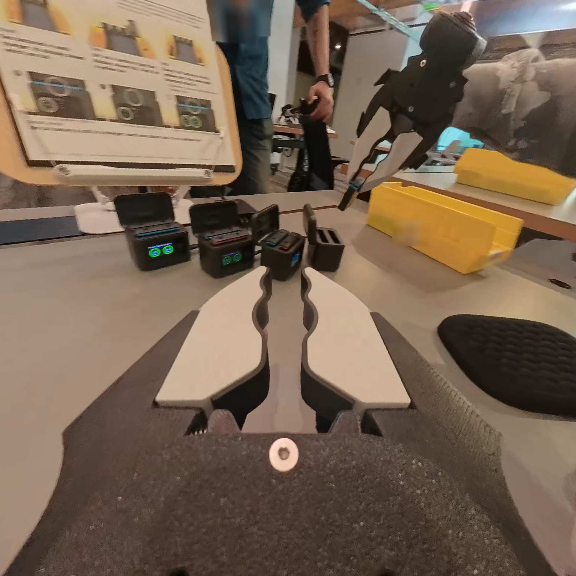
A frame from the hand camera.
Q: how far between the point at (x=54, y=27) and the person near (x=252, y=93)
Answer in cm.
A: That's roughly 71.3 centimetres.
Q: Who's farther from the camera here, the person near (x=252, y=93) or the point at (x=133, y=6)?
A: The person near (x=252, y=93) is farther.
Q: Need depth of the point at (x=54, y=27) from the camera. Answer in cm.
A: Maybe 30.9 centimetres.
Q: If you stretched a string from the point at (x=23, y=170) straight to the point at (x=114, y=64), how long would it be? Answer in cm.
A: Somewhere around 19.5 centimetres.
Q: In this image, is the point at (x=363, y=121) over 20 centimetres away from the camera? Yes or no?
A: yes
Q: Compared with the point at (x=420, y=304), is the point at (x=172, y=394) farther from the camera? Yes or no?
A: no
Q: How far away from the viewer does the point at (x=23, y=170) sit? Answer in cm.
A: The point at (x=23, y=170) sits about 31.3 centimetres away.
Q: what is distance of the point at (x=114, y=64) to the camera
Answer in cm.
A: Looks like 34.5 centimetres.
